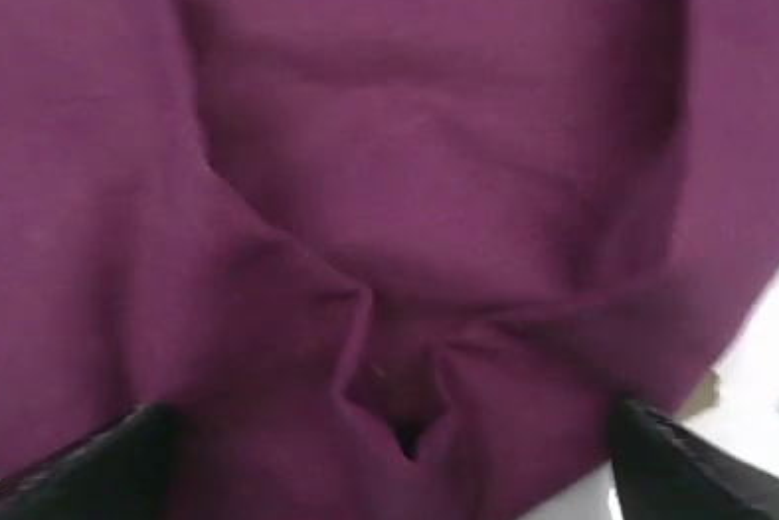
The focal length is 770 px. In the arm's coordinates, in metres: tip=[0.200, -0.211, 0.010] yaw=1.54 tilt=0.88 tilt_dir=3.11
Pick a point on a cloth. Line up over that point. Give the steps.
Cloth: pixel (329, 131)
Going straight down, the gripper lands at: (389, 422)
Error right in the image ≈ -0.013 m
Error up in the image ≈ 0.057 m
Image right, in the arm's axes = (cos(yaw), sin(yaw)) = (cos(1.54), sin(1.54)) = (0.031, 1.000)
Image up, in the arm's axes = (-sin(yaw), cos(yaw)) = (-1.000, 0.031)
Move = error right · image right + error up · image up = -0.013 · (0.031, 1.000) + 0.057 · (-1.000, 0.031) = (-0.057, -0.011) m
Target = tip + move = (0.200, -0.211) + (-0.057, -0.011) = (0.143, -0.222) m
Length of the move = √((-0.057)² + (-0.011)²) = 0.058 m
Lined up to begin with (within 0.02 m)? 0.058 ≥ 0.02, so no
